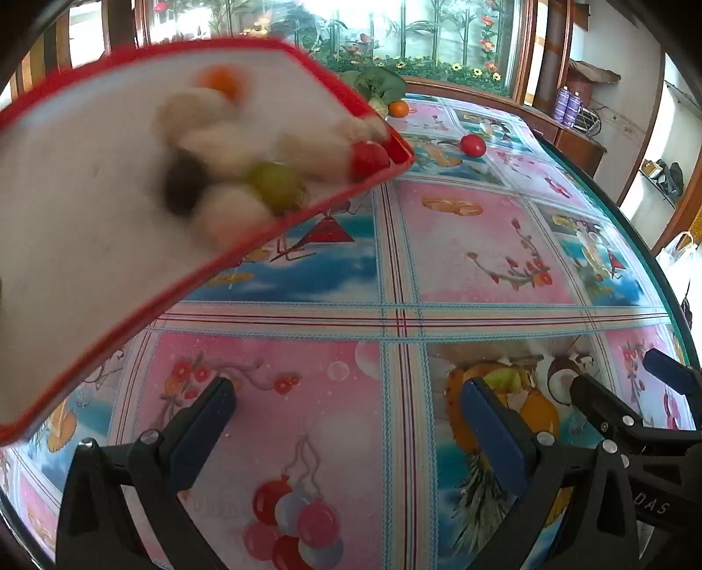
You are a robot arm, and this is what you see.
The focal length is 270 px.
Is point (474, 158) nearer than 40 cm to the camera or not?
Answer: Yes
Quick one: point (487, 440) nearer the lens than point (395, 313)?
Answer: Yes
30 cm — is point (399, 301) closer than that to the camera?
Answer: Yes
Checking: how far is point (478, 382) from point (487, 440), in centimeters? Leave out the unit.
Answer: 2.6
